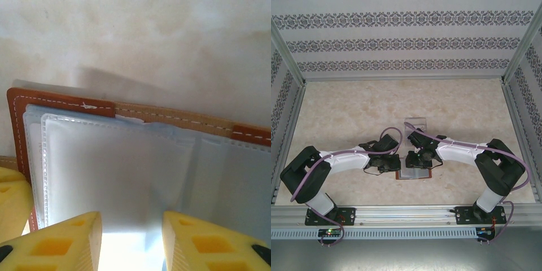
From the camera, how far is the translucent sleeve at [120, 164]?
3.6 inches
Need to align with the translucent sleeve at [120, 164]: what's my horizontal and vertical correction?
0.2 inches to the left, 0.9 inches up
